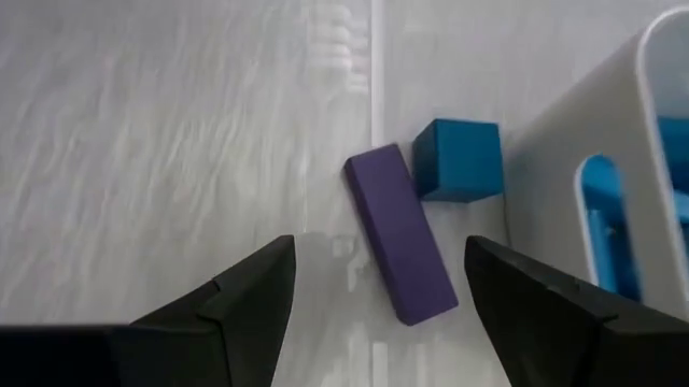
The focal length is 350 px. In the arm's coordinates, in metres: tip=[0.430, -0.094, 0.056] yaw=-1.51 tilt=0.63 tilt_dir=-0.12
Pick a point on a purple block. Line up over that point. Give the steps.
Purple block: at (401, 249)
Where the gripper would land: (350, 264)
Error right in the picture ≈ 0.018 m
Error up in the picture ≈ 0.005 m
Picture right, in the arm's axes = (cos(yaw), sin(yaw)) = (cos(-1.51), sin(-1.51)) = (0.061, -0.998)
Picture up, in the arm's axes = (-sin(yaw), cos(yaw)) = (0.998, 0.061)
Move = error right * picture right + error up * picture up = 0.018 * (0.061, -0.998) + 0.005 * (0.998, 0.061) = (0.006, -0.018) m
New position = tip + move = (0.430, -0.094) + (0.006, -0.018) = (0.436, -0.112) m
Distance to move = sqrt(0.006^2 + (-0.018)^2) = 0.019 m
Lined up already (within 0.02 m)? 0.019 < 0.02, so yes
